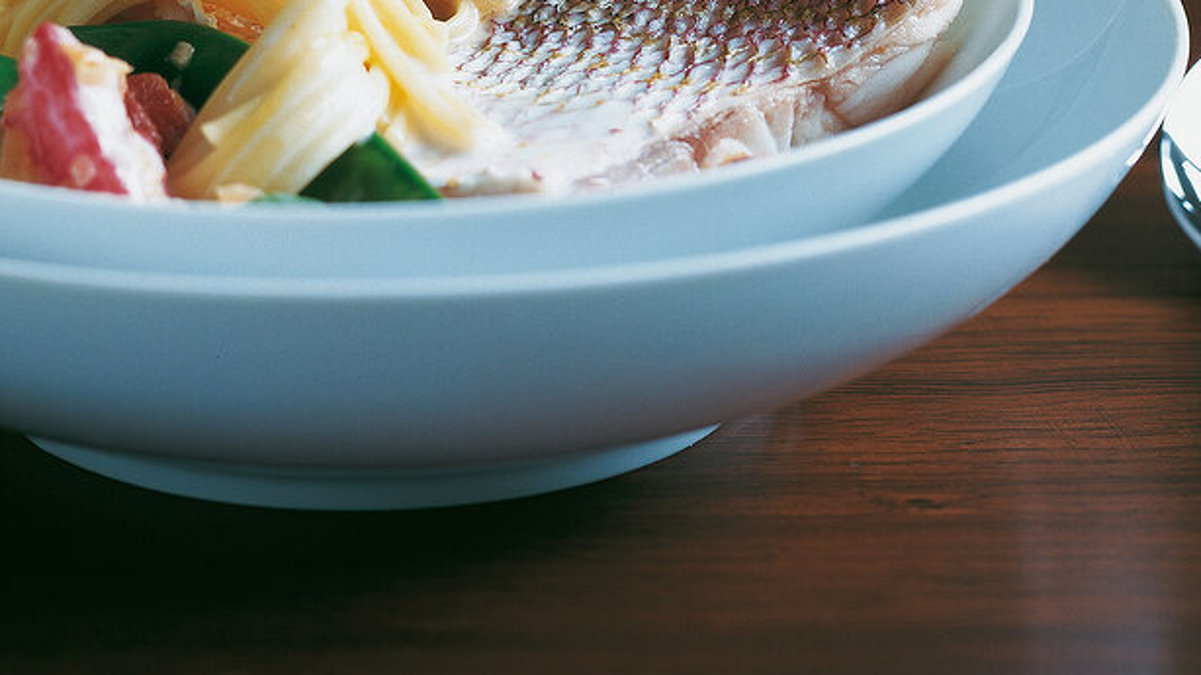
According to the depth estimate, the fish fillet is 0.539 m from the camera.
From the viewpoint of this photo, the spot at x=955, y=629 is 0.496 m away.
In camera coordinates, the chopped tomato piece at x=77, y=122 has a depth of 0.486 m.
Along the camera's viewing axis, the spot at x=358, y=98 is 0.500 m out.
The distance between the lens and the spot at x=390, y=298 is 0.450 m.
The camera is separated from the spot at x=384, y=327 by 0.453 m.
